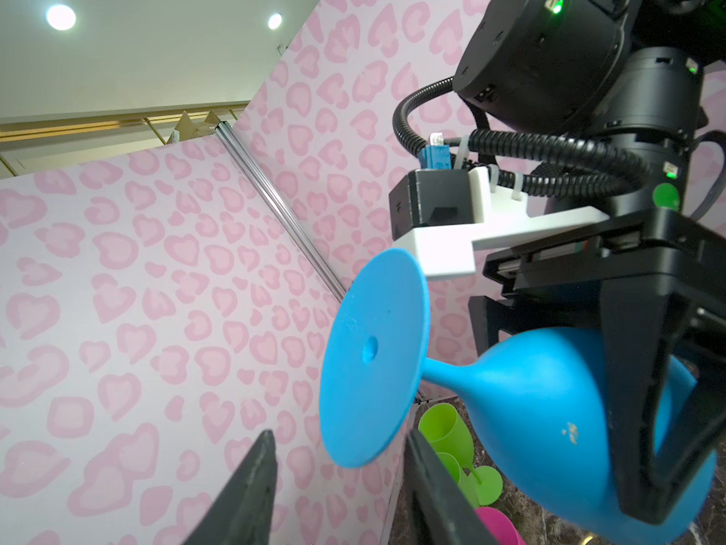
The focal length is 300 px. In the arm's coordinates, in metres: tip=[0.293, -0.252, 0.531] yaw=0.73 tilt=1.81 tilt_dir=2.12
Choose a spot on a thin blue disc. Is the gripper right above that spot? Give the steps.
Thin blue disc: at (378, 341)
Going straight down, the gripper lands at: (347, 464)
Gap right in the picture ≈ 0.027 m
Gap up in the picture ≈ 0.024 m
Picture right, in the arm's axes = (cos(yaw), sin(yaw)) = (cos(0.73), sin(0.73)) = (0.745, 0.667)
Picture up, in the arm's axes = (-sin(yaw), cos(yaw)) = (-0.667, 0.745)
Move = gap right * picture right + gap up * picture up = 0.027 * (0.745, 0.667) + 0.024 * (-0.667, 0.745) = (0.004, 0.036) m
Target = tip + move = (0.293, -0.252) + (0.004, 0.036) = (0.297, -0.216) m
Distance to move = sqrt(0.004^2 + 0.036^2) = 0.036 m
Lined up (within 0.02 m)? 0.036 >= 0.02, so no
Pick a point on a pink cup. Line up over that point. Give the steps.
Pink cup: at (496, 519)
Going straight down, the gripper lands at: (347, 464)
Gap right in the picture ≈ -0.013 m (as if seen from straight overhead; perspective puts the point's pixel right of the landing spot)
Gap up in the picture ≈ 0.256 m (as if seen from straight overhead; perspective puts the point's pixel below the landing spot)
Picture right, in the arm's axes = (cos(yaw), sin(yaw)) = (cos(0.73), sin(0.73)) = (0.745, 0.667)
Picture up, in the arm's axes = (-sin(yaw), cos(yaw)) = (-0.667, 0.745)
Move = gap right * picture right + gap up * picture up = -0.013 * (0.745, 0.667) + 0.256 * (-0.667, 0.745) = (-0.180, 0.182) m
Target = tip + move = (0.293, -0.252) + (-0.180, 0.182) = (0.113, -0.070) m
Distance to move = sqrt((-0.180)^2 + 0.182^2) = 0.256 m
Lined up before moving (within 0.02 m)? 0.256 >= 0.02, so no
